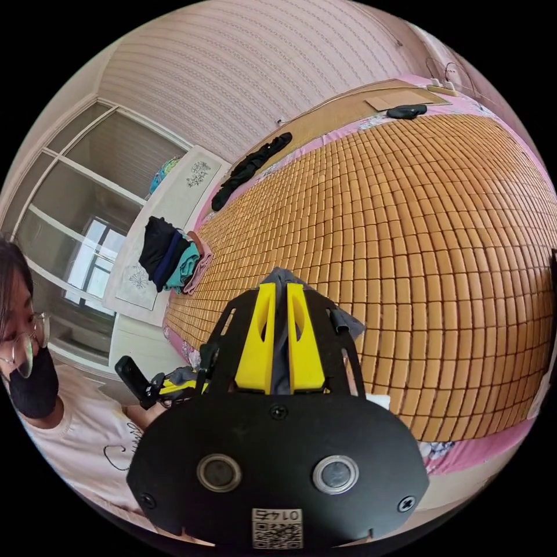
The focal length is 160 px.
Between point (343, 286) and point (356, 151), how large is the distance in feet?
1.506

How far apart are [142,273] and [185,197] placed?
81.5 centimetres

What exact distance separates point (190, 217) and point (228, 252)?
1039mm

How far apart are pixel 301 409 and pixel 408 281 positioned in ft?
0.841

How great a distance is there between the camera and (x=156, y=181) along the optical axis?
1270 millimetres

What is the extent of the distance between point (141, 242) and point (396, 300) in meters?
1.589

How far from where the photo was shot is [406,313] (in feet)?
0.637

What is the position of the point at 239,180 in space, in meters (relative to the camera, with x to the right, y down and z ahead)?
(-0.263, -0.685, 0.941)

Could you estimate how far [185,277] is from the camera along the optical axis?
2.295ft

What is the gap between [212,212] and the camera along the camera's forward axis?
3.982 feet

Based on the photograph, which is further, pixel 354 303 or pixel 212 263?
pixel 212 263

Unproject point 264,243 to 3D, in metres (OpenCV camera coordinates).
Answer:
(-0.044, -0.126, 0.507)

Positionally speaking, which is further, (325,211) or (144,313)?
(144,313)

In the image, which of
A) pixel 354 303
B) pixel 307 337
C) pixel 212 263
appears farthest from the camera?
pixel 212 263

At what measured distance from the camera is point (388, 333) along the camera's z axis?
0.203 m

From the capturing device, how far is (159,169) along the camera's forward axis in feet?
4.147

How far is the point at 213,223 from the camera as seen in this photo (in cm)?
101.6

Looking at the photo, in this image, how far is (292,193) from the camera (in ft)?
1.653

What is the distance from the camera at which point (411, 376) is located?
0.156 metres

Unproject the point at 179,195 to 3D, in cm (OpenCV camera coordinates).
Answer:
(-94.6, -83.5, 124.8)

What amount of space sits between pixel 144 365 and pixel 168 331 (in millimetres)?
634

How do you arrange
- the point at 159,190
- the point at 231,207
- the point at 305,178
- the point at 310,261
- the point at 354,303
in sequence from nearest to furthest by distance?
the point at 354,303
the point at 310,261
the point at 305,178
the point at 231,207
the point at 159,190

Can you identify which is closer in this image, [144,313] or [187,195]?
[144,313]
